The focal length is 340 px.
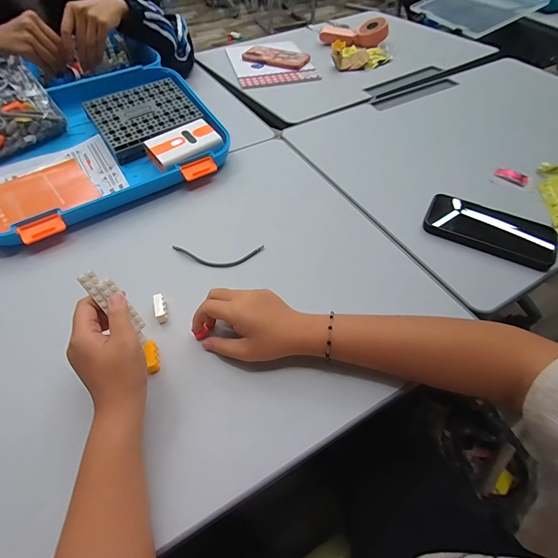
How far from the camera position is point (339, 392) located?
1.222ft

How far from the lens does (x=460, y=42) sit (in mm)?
904

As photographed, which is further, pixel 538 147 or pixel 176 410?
pixel 538 147

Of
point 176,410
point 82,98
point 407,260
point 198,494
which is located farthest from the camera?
point 82,98

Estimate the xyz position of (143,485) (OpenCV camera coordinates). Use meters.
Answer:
(-0.116, 0.178, 0.294)

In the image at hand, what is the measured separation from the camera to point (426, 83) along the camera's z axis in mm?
776

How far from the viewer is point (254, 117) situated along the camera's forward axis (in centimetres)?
71.7

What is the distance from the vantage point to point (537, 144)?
1053 mm

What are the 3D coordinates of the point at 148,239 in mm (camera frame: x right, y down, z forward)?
(-208, -62, 545)

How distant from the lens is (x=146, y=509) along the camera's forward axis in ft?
0.931

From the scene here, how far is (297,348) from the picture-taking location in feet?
1.160

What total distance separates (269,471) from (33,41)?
75.6cm

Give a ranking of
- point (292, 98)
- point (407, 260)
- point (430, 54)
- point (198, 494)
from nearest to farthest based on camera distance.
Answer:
point (198, 494)
point (407, 260)
point (292, 98)
point (430, 54)

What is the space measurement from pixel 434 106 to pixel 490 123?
451 mm

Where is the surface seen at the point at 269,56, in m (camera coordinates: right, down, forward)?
(-0.023, -0.549, 0.846)

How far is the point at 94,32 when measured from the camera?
0.620 m

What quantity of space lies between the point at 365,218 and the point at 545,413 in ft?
1.067

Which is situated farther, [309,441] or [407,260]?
[407,260]

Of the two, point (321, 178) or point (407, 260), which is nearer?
point (407, 260)

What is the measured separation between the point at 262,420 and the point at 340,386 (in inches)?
3.59

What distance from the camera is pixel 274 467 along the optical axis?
34.1 centimetres

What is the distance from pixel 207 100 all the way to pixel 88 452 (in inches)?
28.88

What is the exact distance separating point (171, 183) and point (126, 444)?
1.270 ft
